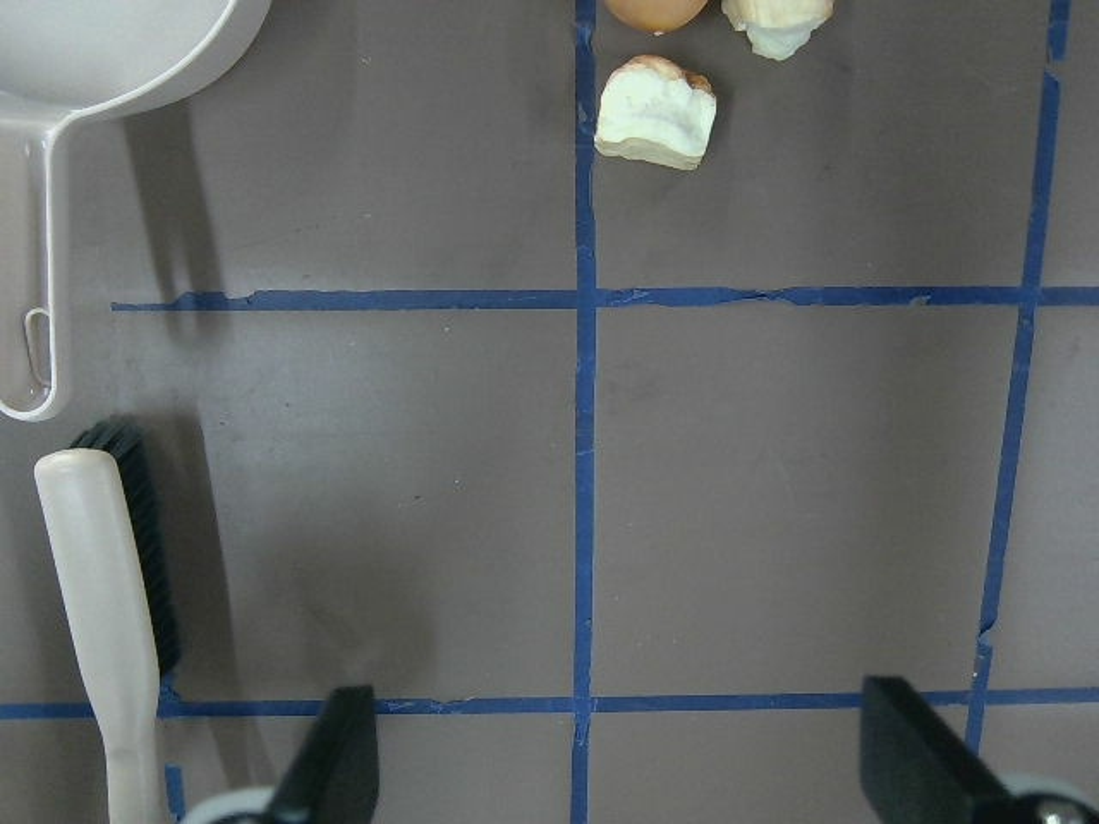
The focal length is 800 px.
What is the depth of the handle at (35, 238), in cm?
35.9
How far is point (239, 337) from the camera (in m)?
0.424
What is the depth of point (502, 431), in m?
0.438
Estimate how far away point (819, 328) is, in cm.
42.8
